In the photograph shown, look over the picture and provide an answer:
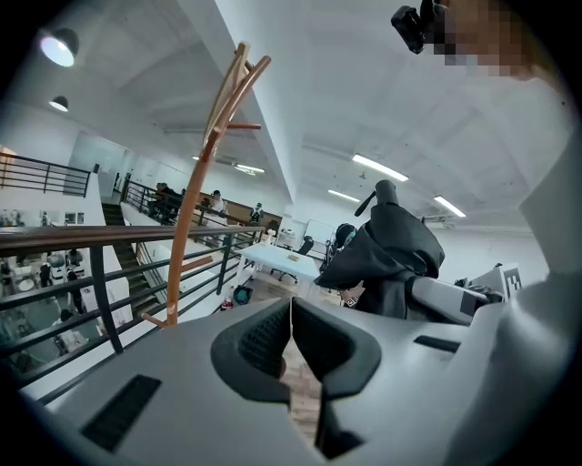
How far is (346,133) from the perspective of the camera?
264.5 centimetres

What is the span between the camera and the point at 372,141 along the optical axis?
8.476 ft

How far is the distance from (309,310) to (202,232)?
3.817ft

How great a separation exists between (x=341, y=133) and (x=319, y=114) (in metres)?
0.715

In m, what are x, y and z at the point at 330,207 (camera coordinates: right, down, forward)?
(1.760, -1.105, 5.809)

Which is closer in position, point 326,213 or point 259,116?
point 259,116

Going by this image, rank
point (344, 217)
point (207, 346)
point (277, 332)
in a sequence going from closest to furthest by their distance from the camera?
point (207, 346), point (277, 332), point (344, 217)

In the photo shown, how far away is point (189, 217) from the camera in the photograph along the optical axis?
310 millimetres

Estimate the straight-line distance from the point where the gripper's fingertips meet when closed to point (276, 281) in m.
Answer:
3.113

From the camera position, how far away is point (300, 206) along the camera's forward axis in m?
5.820

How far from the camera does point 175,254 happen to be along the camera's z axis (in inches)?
11.62

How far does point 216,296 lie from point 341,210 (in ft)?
18.341

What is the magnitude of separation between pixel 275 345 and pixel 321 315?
4.3cm

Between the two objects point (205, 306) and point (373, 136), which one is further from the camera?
point (373, 136)

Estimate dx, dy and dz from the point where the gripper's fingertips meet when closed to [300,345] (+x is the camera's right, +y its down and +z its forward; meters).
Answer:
(0.000, 0.037, -0.018)

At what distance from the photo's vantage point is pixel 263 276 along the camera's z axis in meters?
3.032

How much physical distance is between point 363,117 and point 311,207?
3.994 meters

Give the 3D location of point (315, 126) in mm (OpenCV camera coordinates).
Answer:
(584, -2495, 2730)

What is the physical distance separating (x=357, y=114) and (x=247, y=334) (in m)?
3.326

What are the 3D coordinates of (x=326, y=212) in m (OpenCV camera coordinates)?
(1.593, -0.862, 5.817)

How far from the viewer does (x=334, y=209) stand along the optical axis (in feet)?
19.055

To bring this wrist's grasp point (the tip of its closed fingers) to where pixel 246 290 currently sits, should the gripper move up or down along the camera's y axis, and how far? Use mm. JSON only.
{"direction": "down", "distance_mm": 679}

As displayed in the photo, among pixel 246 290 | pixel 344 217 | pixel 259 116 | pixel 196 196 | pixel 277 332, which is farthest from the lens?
pixel 344 217

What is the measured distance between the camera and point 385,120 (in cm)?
187.9

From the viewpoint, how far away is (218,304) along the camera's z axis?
1.479 metres

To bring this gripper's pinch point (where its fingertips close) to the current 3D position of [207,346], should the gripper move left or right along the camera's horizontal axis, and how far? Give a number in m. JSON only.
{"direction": "left", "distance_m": 0.043}
